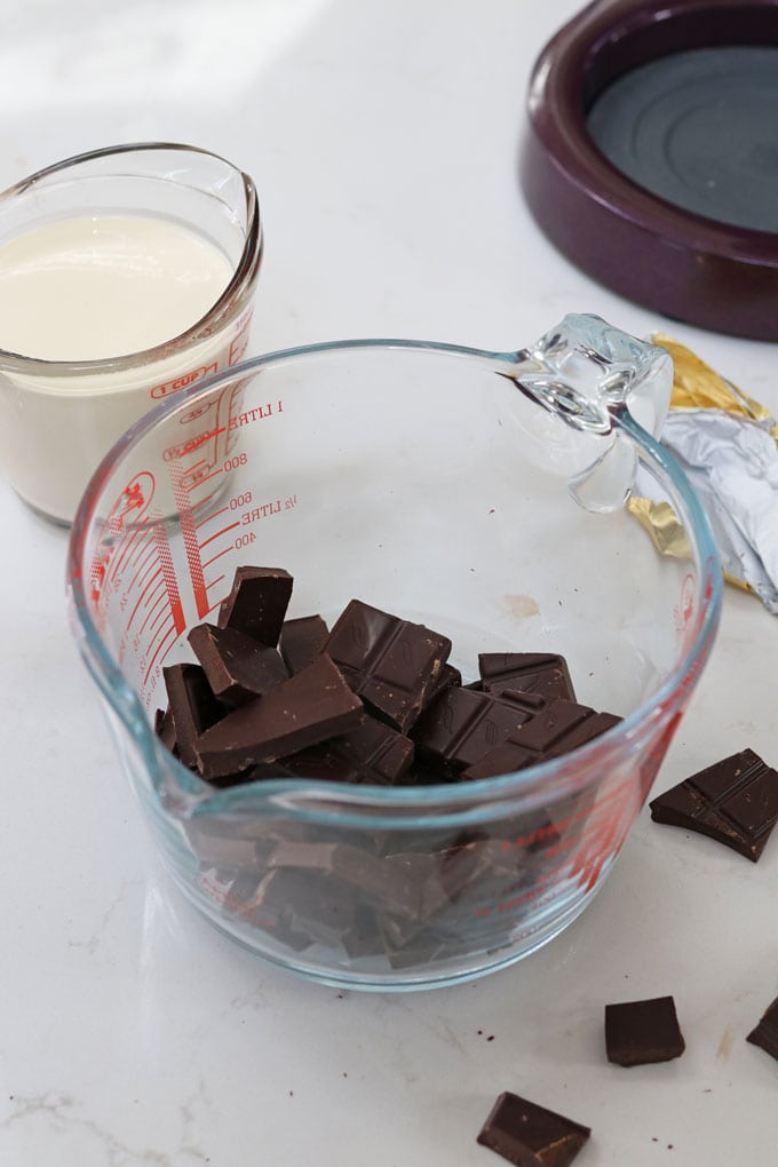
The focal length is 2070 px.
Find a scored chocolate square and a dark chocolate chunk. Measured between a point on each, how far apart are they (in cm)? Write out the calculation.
Scored chocolate square: at (387, 660), depth ≈ 54.4 cm
Dark chocolate chunk: at (282, 721), depth ≈ 50.6 cm
Difference across the image ≈ 2.9 cm
Depth difference = 54.4 - 50.6 = 3.8 cm
Total distance = √(difference across the image² + depth difference²) = √(2.9² + 3.8²) = 4.8 cm
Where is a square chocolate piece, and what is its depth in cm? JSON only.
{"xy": [643, 1032], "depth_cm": 50.7}
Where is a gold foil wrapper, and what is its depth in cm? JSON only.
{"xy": [668, 532], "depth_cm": 54.0}
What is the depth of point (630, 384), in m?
0.53
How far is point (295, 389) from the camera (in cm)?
56.6
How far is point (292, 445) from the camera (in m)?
0.59
